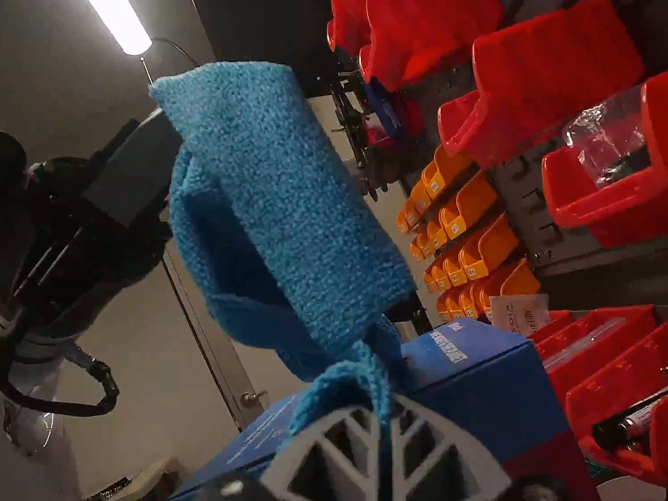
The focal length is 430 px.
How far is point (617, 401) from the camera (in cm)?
32.8
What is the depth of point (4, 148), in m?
0.187
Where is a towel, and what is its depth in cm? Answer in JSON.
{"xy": [295, 266], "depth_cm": 14.6}
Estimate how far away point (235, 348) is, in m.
2.529
